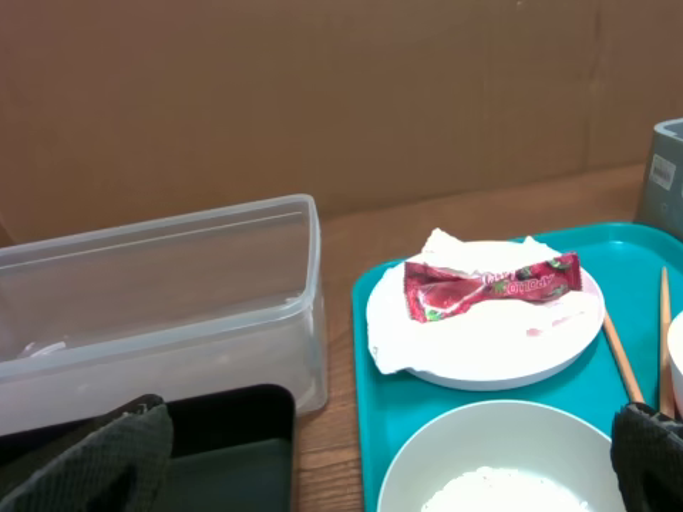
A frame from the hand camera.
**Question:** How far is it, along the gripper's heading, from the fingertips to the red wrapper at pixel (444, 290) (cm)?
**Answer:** 24.5 centimeters more.

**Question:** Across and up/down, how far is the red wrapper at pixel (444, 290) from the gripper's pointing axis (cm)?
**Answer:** The gripper should go 3.9 centimeters right and 11.2 centimeters down.

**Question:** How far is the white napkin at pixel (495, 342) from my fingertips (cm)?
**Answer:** I estimate 26.4 centimeters.

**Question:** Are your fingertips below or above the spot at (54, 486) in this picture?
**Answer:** In the picture, the fingertips are above the spot at (54, 486).

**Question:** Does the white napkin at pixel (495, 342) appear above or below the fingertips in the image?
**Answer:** The white napkin at pixel (495, 342) appears above the fingertips in the image.

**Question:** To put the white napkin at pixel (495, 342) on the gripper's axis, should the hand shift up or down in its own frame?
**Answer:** Shift down.

